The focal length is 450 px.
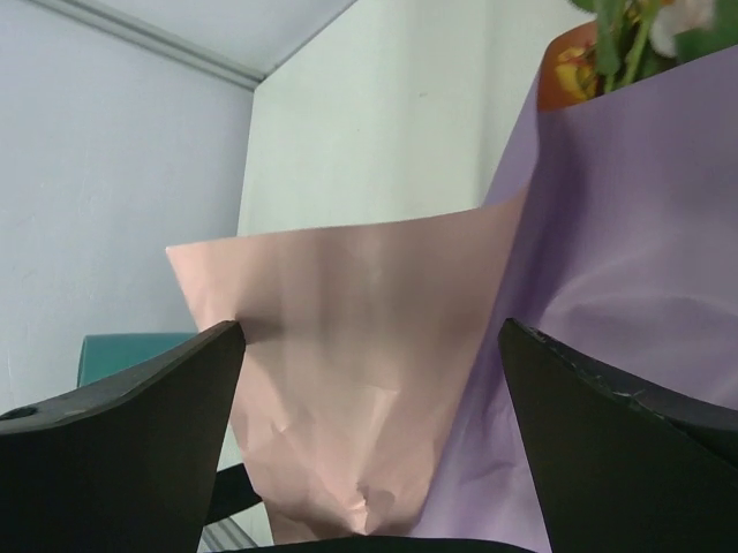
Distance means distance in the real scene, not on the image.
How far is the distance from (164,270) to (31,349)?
212mm

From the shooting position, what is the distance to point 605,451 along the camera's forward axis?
0.268 feet

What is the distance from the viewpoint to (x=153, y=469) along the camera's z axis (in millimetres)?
89

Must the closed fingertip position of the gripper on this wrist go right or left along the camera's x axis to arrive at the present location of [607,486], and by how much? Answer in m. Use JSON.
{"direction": "right", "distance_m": 0.044}

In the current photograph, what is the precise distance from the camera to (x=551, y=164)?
0.778ft

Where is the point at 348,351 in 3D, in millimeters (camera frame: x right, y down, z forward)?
(-8, 23, 144)

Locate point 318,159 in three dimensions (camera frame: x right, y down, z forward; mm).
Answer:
(-72, -156, 584)

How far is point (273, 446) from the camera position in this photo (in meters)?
0.165

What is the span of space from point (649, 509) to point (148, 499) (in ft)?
0.293

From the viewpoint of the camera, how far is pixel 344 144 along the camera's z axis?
0.541 metres

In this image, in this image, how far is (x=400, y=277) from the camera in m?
0.132

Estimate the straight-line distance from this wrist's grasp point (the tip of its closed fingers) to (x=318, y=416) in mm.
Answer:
36

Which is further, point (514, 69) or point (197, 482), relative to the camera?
point (514, 69)

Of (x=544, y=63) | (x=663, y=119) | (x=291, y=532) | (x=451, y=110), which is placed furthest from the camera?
(x=451, y=110)

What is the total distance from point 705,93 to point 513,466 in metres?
0.205

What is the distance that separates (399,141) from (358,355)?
353 millimetres

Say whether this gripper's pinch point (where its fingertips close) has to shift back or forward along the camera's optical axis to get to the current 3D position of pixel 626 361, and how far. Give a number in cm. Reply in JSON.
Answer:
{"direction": "forward", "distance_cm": 6.2}

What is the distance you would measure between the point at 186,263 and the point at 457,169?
0.291 meters

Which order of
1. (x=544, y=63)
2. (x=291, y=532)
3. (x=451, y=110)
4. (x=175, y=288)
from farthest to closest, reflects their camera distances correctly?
(x=175, y=288), (x=451, y=110), (x=544, y=63), (x=291, y=532)

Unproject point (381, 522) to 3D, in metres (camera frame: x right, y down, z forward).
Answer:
(0.003, 0.093, 0.172)

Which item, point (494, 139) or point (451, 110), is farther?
point (451, 110)

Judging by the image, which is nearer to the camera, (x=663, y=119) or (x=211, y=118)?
(x=663, y=119)

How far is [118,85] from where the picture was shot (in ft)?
2.312

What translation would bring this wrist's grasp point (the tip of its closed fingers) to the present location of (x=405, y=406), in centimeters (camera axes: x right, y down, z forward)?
(1.2, 2.6, 0.3)

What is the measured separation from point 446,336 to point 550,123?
0.150 meters

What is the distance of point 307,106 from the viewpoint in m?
0.633

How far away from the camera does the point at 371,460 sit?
6.23 inches
